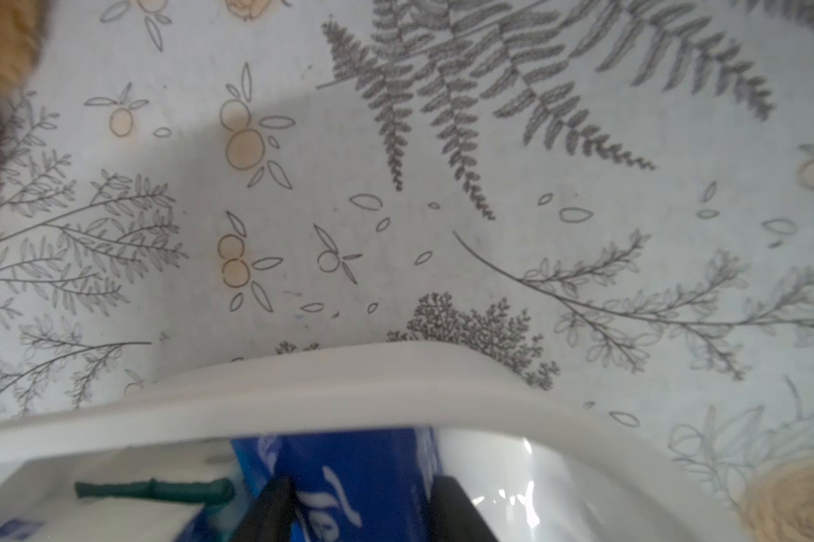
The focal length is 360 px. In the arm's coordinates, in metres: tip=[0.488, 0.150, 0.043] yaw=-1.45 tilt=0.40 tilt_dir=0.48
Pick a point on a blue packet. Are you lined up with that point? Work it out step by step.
Blue packet: at (369, 459)
Where the gripper would land: (363, 496)
Gap right in the picture ≈ 0.003 m
Gap up in the picture ≈ 0.019 m
Picture right, in the arm's axes = (cos(yaw), sin(yaw)) = (cos(-1.45), sin(-1.45)) = (0.121, -0.993)
Picture up, in the arm's axes = (-sin(yaw), cos(yaw)) = (0.993, 0.121)
Move = gap right · picture right + gap up · picture up = 0.003 · (0.121, -0.993) + 0.019 · (0.993, 0.121) = (0.019, -0.001) m
Goal = tip + move = (0.488, 0.150) + (0.019, -0.001) = (0.507, 0.149) m
Length of the move = √(0.019² + (-0.001)²) = 0.019 m
Lined up (within 0.02 m)? 0.019 < 0.02, so yes
